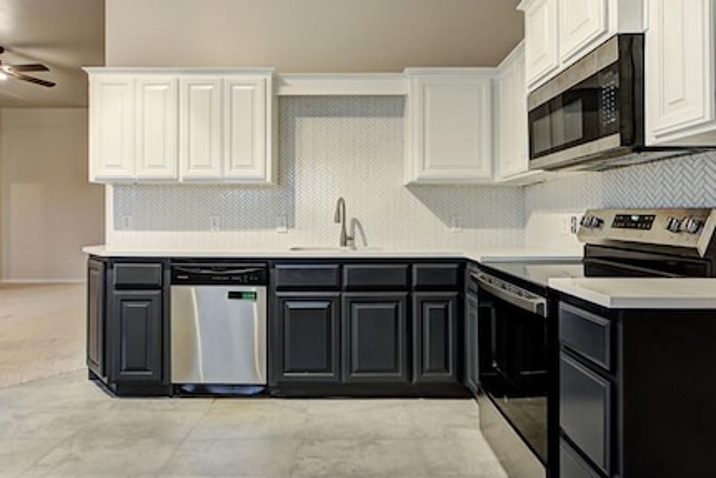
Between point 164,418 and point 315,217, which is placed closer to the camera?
point 164,418

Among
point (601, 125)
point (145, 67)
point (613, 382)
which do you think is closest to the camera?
point (613, 382)

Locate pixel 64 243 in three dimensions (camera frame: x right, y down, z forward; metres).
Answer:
(-4.81, 0.08, 9.17)

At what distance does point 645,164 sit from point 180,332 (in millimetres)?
2723

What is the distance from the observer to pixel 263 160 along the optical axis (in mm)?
3788

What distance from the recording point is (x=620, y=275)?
95.6 inches

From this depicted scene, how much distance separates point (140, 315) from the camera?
3.52 metres

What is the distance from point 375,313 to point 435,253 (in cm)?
52

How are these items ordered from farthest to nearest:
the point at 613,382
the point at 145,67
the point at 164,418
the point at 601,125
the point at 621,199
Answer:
the point at 145,67 > the point at 164,418 > the point at 621,199 > the point at 601,125 > the point at 613,382

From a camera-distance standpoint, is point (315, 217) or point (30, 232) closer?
point (315, 217)

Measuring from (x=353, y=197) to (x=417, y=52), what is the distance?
3.96 feet

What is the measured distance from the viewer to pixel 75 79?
737cm

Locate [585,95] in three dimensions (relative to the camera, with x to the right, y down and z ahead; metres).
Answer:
(0.90, -0.57, 2.26)

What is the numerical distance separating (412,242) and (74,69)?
524 centimetres

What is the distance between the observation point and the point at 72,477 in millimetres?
2474

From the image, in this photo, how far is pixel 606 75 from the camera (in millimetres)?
2084

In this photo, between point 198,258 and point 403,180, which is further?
point 403,180

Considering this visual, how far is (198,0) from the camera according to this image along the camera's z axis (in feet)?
13.8

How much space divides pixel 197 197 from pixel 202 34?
124cm

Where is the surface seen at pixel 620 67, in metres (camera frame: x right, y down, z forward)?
(0.92, -0.61, 2.01)

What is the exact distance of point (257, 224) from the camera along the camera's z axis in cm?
419

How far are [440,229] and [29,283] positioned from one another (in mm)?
7586

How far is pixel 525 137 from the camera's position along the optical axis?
3.24m
